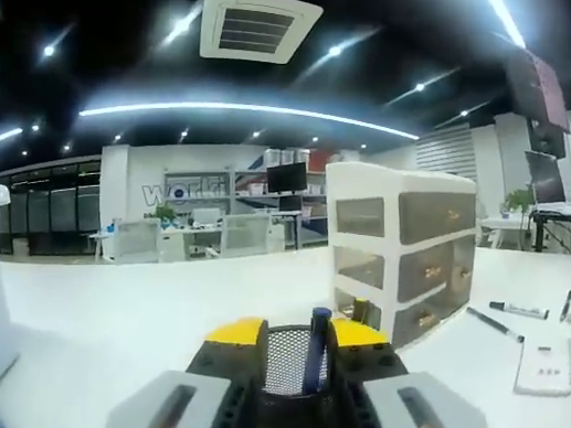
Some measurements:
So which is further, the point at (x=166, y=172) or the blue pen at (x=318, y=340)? The point at (x=166, y=172)
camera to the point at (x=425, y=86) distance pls Around 2.80 m
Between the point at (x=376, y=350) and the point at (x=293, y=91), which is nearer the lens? The point at (x=376, y=350)
